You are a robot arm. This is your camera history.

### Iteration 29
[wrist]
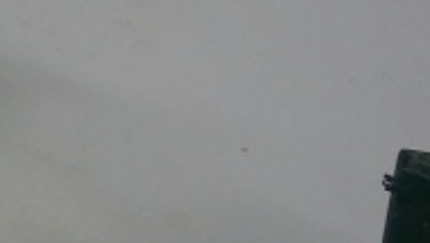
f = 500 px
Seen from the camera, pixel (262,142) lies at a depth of 20 centimetres.
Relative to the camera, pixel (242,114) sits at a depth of 21 centimetres.
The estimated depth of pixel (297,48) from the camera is 24 centimetres.
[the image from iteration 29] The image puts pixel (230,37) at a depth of 24 centimetres.
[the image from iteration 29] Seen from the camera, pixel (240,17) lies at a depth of 26 centimetres.

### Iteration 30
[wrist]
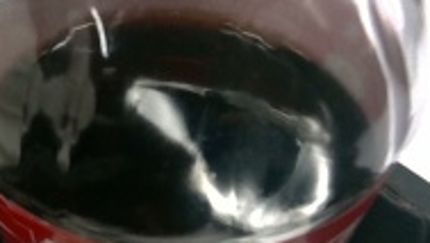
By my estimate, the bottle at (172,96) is 6 centimetres from the camera.

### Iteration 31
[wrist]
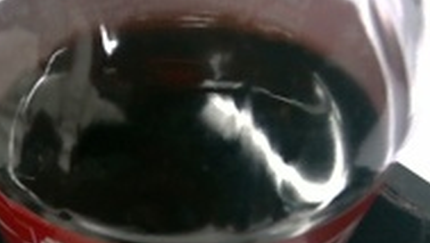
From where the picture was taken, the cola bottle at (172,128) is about 7 centimetres away.
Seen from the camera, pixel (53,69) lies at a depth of 7 centimetres.
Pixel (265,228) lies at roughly 6 centimetres from the camera.
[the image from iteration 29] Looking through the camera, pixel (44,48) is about 23 centimetres away.

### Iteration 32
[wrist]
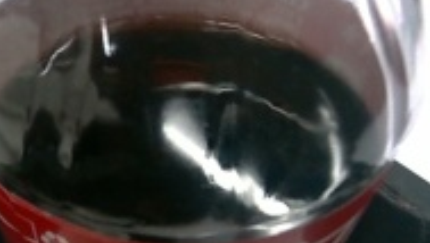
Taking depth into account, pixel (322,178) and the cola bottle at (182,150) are 2 centimetres apart.
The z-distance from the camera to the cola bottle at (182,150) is 7 centimetres.
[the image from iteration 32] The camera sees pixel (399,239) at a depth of 9 centimetres.
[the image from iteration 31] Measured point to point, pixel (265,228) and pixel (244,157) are 1 centimetre apart.
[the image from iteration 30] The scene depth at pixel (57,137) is 6 centimetres.
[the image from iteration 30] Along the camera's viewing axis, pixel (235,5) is 7 centimetres out.
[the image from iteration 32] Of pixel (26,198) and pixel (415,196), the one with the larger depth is pixel (415,196).
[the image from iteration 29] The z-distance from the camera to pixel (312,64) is 23 centimetres.
